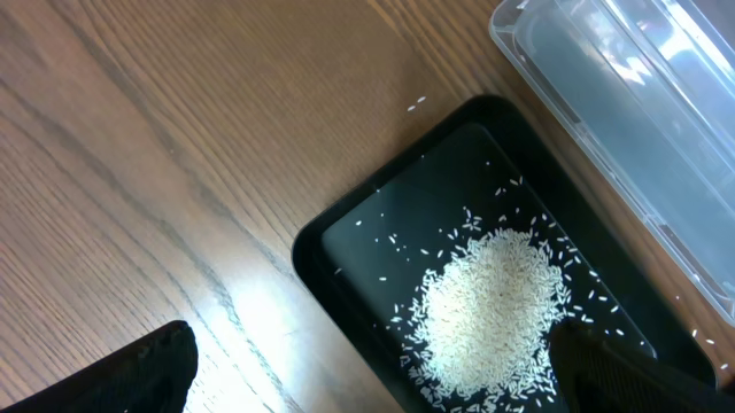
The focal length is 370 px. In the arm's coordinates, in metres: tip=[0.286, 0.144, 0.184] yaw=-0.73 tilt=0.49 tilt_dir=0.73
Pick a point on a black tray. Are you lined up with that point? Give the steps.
Black tray: at (484, 149)
Spot straight below the gripper: (354, 260)
Offset right in the picture: about 0.100 m
Offset up in the picture: about 0.086 m
Picture right, in the arm's axes = (cos(yaw), sin(yaw)) = (cos(-0.73), sin(-0.73)) = (0.745, -0.667)
Picture up, in the arm's axes = (-sin(yaw), cos(yaw)) = (0.667, 0.745)
Move = offset right * picture right + offset up * picture up = 0.100 * (0.745, -0.667) + 0.086 * (0.667, 0.745) = (0.132, -0.003) m
New position = tip + move = (0.286, 0.144) + (0.132, -0.003) = (0.418, 0.141) m
Length of the move = sqrt(0.132^2 + (-0.003)^2) = 0.132 m
Lined up (within 0.02 m)? 0.132 >= 0.02, so no
